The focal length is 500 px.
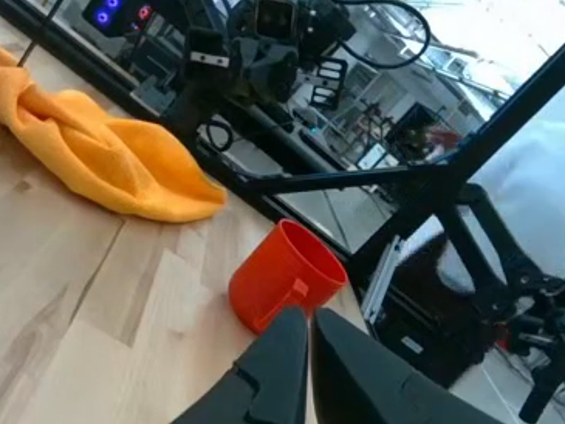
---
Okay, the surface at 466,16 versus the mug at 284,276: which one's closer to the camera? The mug at 284,276
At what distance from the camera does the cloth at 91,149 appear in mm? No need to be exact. 435 mm
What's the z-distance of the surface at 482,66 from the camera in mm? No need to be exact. 4617 mm
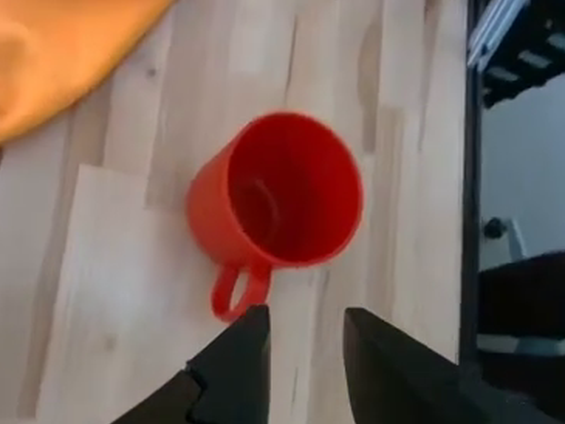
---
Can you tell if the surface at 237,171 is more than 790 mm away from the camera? No
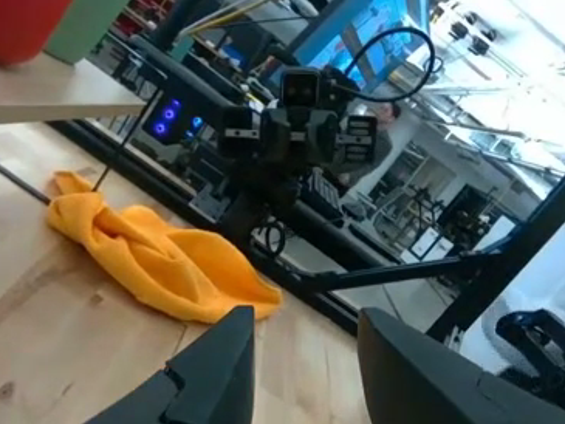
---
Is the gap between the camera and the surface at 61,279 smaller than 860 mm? Yes
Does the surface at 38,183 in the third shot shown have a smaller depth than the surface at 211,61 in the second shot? No
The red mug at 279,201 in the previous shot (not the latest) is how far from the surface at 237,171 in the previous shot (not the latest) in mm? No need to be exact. 38 mm
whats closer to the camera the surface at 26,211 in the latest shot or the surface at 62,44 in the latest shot The surface at 62,44 in the latest shot
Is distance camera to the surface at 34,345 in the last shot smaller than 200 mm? No
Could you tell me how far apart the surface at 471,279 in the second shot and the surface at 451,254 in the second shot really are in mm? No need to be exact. 29 mm
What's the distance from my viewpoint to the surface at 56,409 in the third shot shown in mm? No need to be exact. 335 mm
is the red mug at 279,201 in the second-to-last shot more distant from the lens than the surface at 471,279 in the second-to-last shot No
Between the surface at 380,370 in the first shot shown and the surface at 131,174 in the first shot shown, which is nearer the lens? The surface at 380,370 in the first shot shown
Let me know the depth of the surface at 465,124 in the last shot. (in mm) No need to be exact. 5328 mm
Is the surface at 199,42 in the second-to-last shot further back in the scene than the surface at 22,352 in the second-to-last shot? Yes
